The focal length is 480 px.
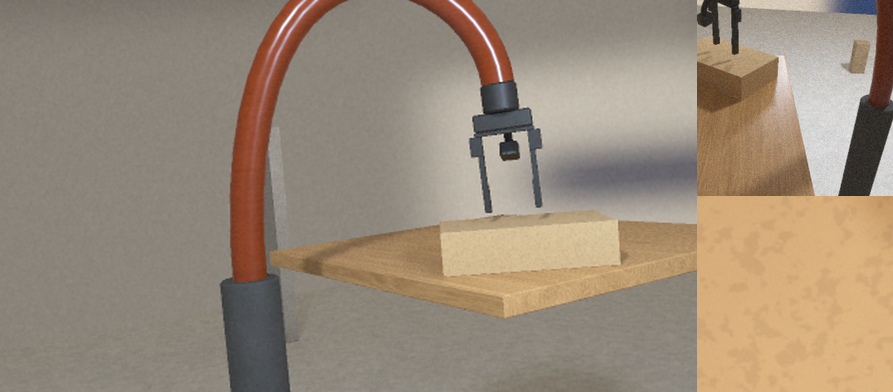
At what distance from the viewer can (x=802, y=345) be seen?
10.4cm

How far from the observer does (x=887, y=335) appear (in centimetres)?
10.3

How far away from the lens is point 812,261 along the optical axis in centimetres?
9.8

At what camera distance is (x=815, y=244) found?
9.7cm
